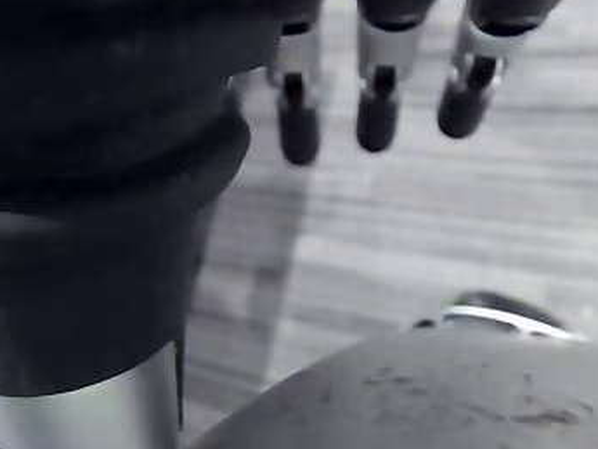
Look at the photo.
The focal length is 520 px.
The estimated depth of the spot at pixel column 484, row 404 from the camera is 9.4cm.
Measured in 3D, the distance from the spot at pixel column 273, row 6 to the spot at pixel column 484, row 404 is 8.3cm.
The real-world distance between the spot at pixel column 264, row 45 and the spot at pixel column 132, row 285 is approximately 4.1cm.
